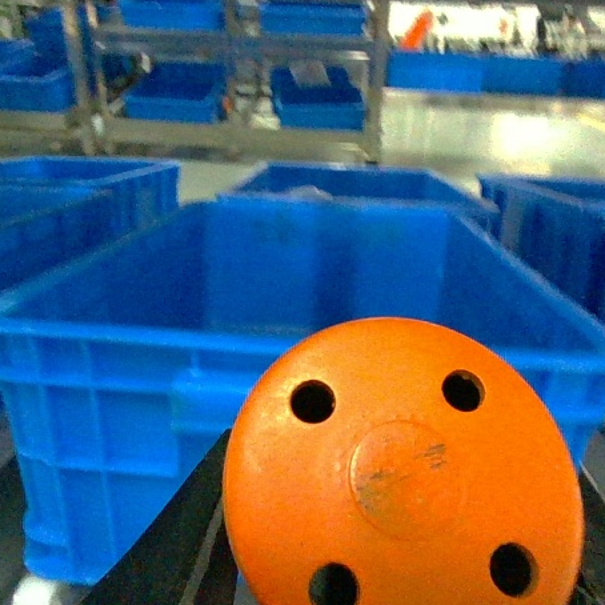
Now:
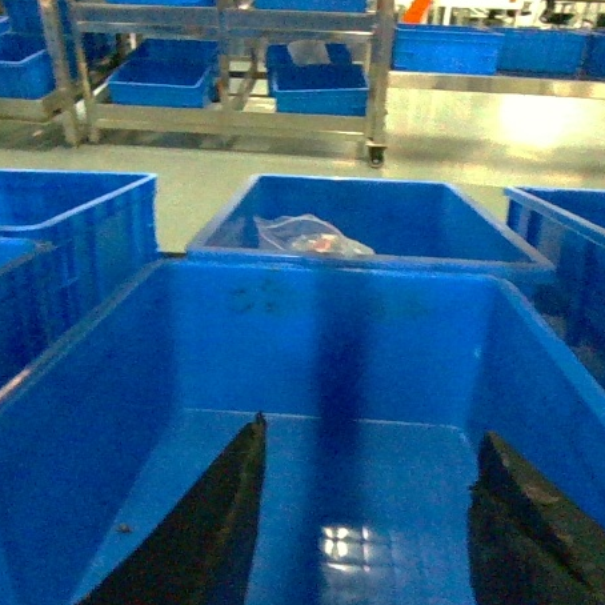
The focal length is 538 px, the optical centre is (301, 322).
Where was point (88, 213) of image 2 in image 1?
[130, 183]
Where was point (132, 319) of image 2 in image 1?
[180, 232]
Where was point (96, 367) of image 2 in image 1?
[159, 253]
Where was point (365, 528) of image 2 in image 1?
hidden
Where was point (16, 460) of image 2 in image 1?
[120, 283]
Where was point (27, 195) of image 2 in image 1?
[68, 178]
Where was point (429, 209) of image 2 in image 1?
[413, 192]
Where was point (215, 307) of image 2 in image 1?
[238, 237]
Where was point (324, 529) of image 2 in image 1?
hidden
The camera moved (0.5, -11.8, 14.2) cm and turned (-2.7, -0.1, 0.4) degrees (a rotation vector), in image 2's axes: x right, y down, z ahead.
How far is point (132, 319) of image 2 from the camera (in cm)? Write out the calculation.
In image 1: (180, 232)
Lens distortion: small
With the camera's turn undone = (180, 232) rotated by (2.7, 0.1, -0.4) degrees = (179, 207)
Shift in y = 207 − 319 = -112 px
Pixels from centre = 207 − 322 = -115 px
Depth = (focal length × move down − pixels from centre × move ahead) / shift = (538 × (-11.8) − (-115) × 14.2) / (-112) = (-6348.4 − (-1633)) / (-112) = -4715.4 / (-112) = 42.1 cm
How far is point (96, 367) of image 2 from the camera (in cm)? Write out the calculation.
In image 1: (159, 253)
Lens distortion: small
With the camera's turn undone = (159, 253) rotated by (2.7, 0.1, -0.4) degrees = (158, 228)
Shift in y = 228 − 367 = -139 px
Pixels from centre = 228 − 322 = -94 px
Depth = (focal length × move down − pixels from centre × move ahead) / shift = (538 × (-11.8) − (-94) × 14.2) / (-139) = (-6348.4 − (-1334.8)) / (-139) = -5013.6 / (-139) = 36.1 cm
